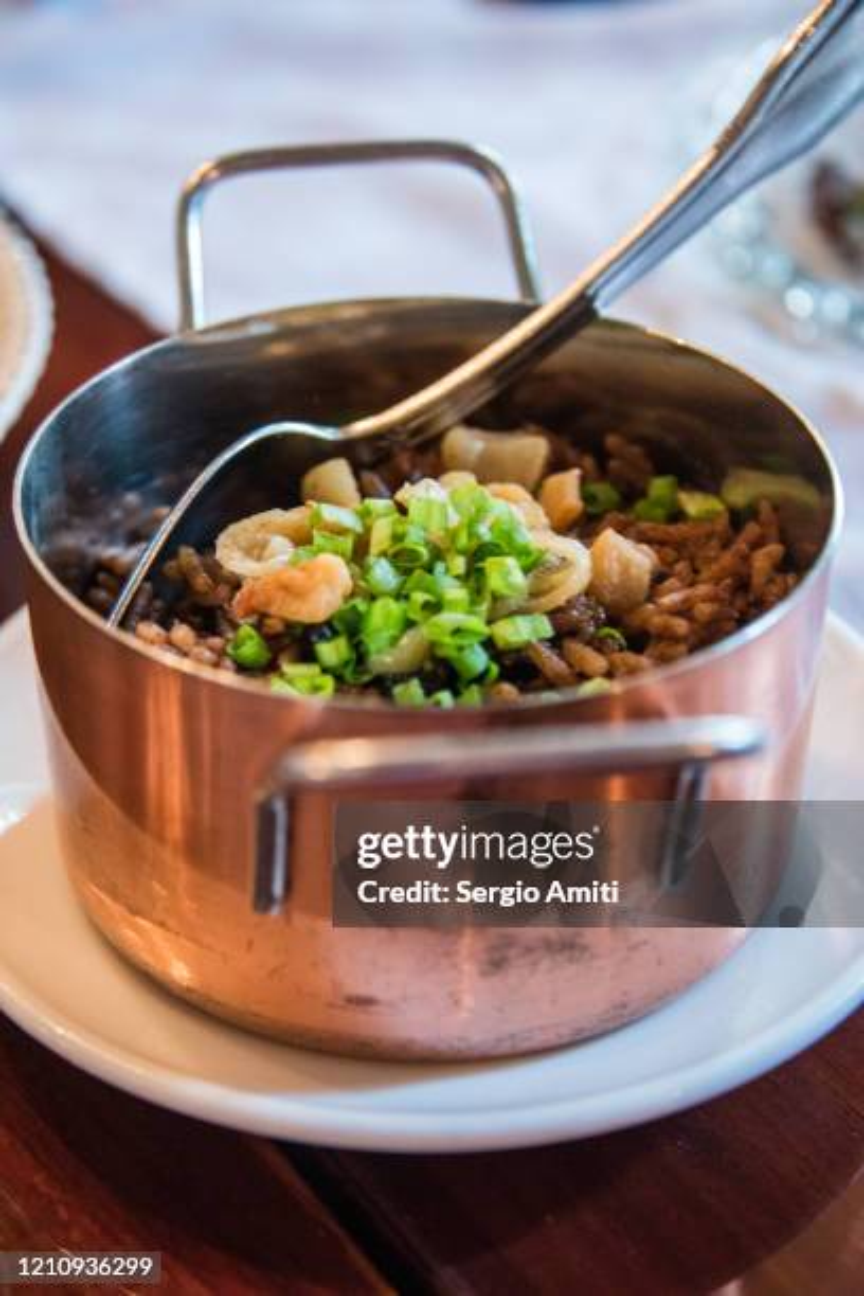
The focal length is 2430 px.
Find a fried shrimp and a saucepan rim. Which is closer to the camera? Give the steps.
Fried shrimp: pixel (297, 591), depth ~ 45.5 cm
Saucepan rim: pixel (375, 704), depth ~ 37.7 cm
Compare the depths: 37.7 < 45.5
Closer to the camera: saucepan rim
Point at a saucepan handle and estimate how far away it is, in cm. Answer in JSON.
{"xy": [494, 763], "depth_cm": 36.8}
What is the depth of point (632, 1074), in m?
0.418
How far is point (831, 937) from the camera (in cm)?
45.0
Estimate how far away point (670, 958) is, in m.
0.423
